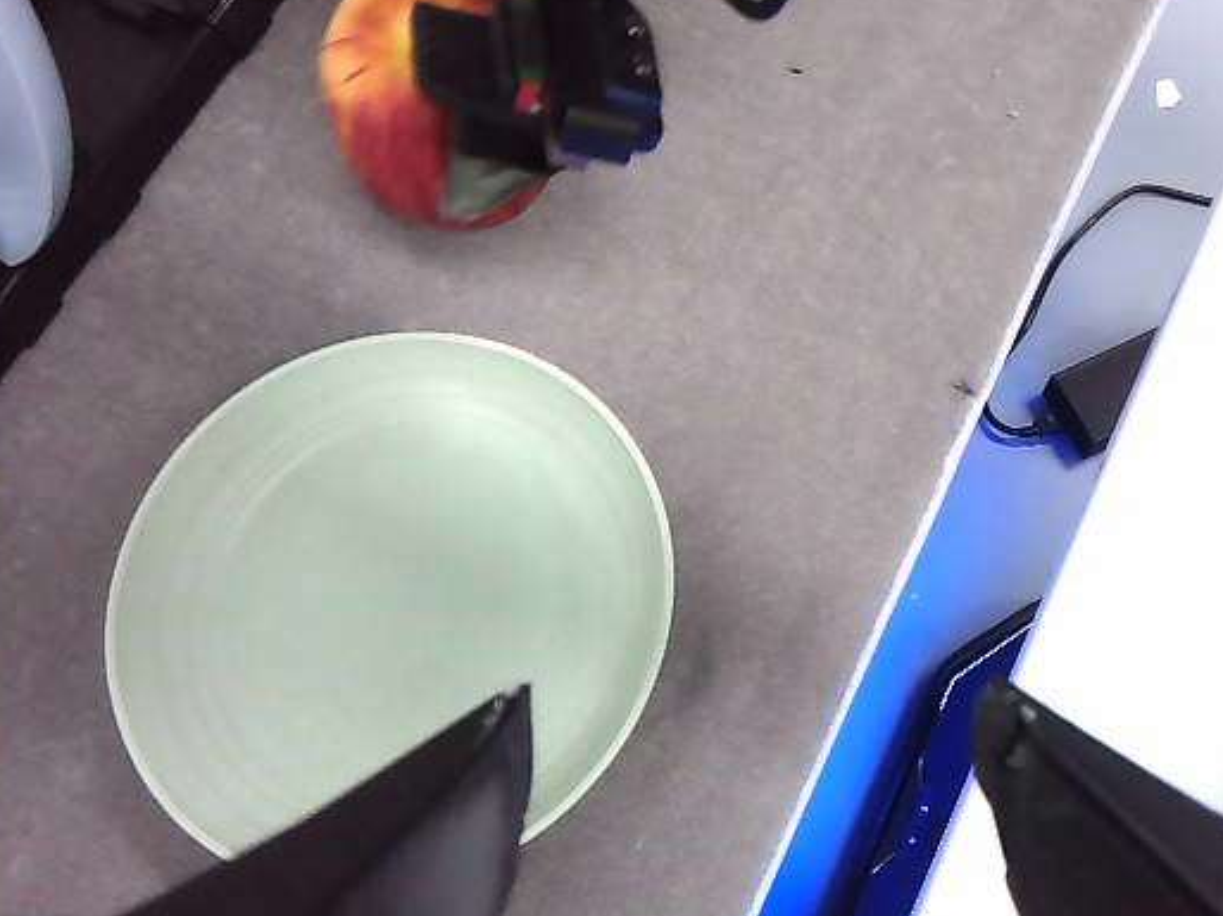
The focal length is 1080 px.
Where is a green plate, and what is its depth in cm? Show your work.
Location: (386, 581)
Edge pixels: (107, 606), (675, 574)
Size in pixels = sqrt((675 - 107)^2 + (606 - 574)^2) = 569 px
Real size ≈ 20.0 cm
Depth = focal length * real size / size in pixels = 1080 * 20.0 / 569 = 38.0 cm
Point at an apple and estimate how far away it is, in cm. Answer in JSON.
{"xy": [410, 105], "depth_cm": 37.9}
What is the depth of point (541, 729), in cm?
38.3
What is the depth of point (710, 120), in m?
0.460
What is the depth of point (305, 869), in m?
0.087
